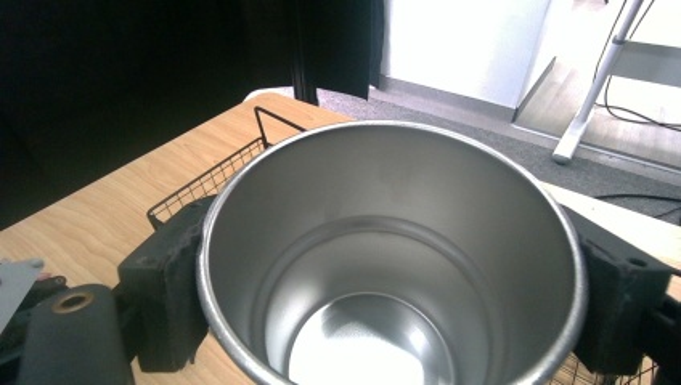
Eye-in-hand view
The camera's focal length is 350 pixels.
Prompt: i need the depth for the spot at (479, 44)
Answer in meters. Format: JSON
Response: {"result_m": 1.679}

Prompt: I want to know how far the spot at (211, 337) is from the spot at (122, 81). Answer in meters. Format: JSON
Response: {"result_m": 1.093}

Prompt: So how far is the spot at (416, 97) from the spot at (479, 44)? Answer in meters. Format: JSON
Response: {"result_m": 0.428}

Prompt: Which is the more faraway one, the spot at (180, 24) or the spot at (452, 201)? Format: JSON
Response: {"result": "spot at (180, 24)"}

